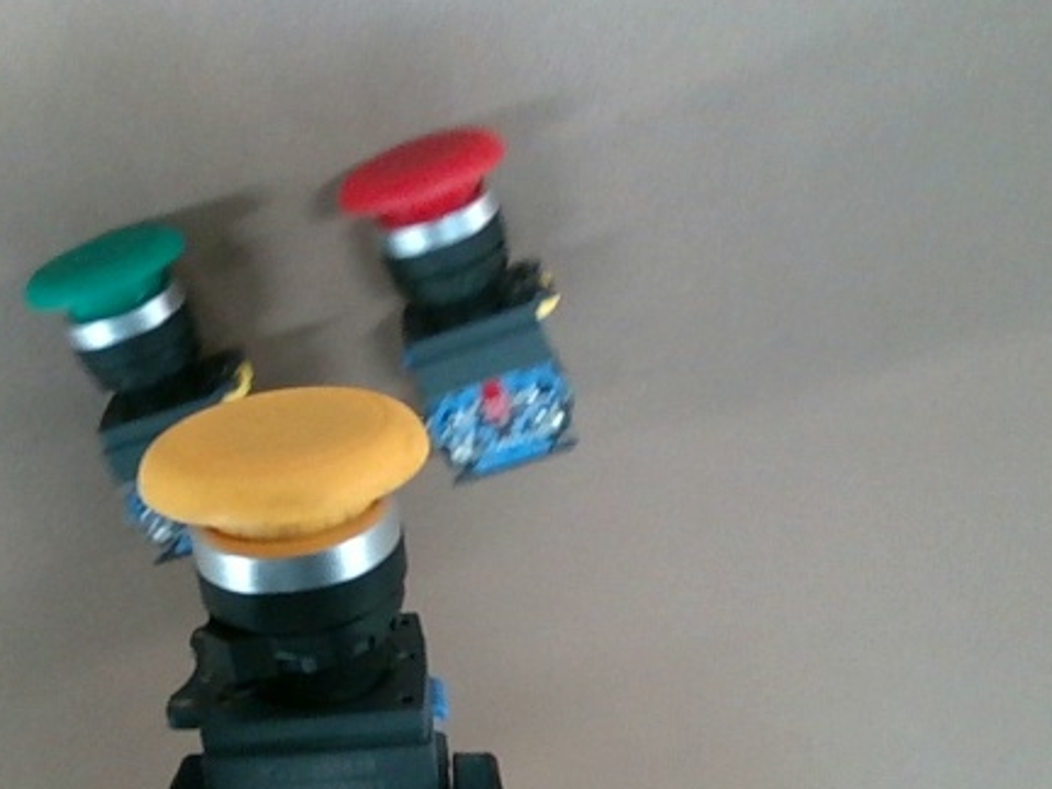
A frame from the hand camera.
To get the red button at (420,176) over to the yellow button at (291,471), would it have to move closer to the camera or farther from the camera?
closer

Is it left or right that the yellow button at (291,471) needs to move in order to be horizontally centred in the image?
right

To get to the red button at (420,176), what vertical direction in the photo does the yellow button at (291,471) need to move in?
up

